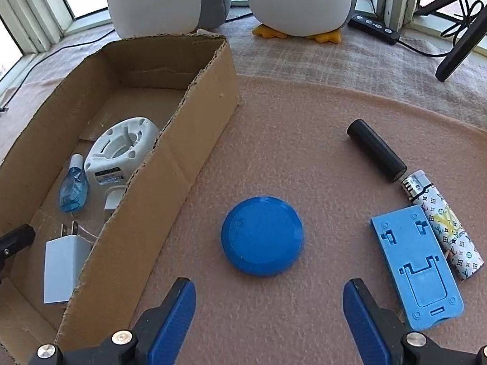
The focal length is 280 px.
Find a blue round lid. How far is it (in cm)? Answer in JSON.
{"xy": [263, 229], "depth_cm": 16.8}
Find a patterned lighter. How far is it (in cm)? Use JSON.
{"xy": [451, 235], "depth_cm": 15.5}
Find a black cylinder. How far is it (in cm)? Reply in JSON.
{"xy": [361, 133], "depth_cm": 19.2}
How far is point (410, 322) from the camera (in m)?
0.13
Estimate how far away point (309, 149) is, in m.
0.21
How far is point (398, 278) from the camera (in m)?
0.14
